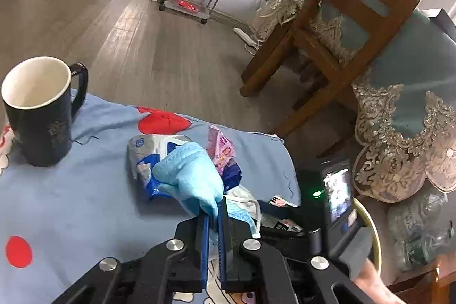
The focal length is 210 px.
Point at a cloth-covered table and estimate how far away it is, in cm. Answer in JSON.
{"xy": [77, 196], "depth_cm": 21.4}
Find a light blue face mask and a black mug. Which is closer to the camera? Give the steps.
Light blue face mask: pixel (190, 175), depth ~ 11.1 cm
Black mug: pixel (39, 113), depth ~ 14.3 cm
Compare the depths: 11.1 < 14.3
Answer: light blue face mask
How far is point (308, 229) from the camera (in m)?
0.17
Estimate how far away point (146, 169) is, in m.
0.23
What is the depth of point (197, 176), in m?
0.11
